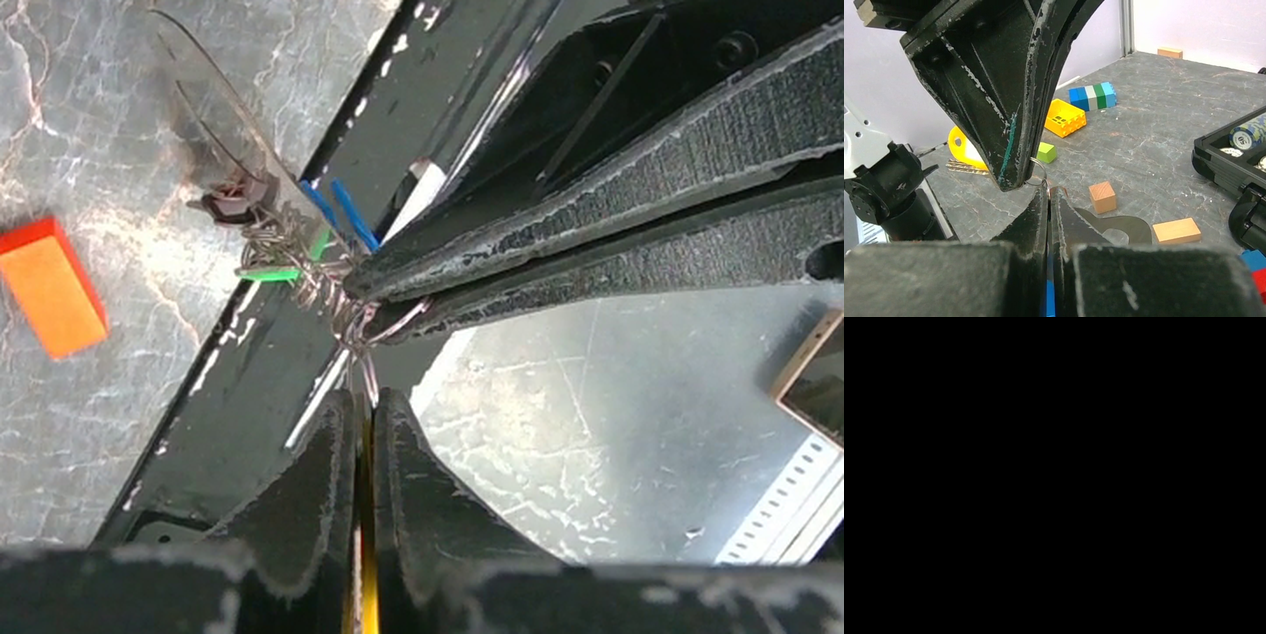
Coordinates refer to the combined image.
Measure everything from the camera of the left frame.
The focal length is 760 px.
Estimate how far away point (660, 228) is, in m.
0.121
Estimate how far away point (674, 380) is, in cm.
49.8
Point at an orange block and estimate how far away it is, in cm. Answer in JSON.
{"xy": [52, 286], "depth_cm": 30.2}
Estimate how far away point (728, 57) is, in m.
0.133
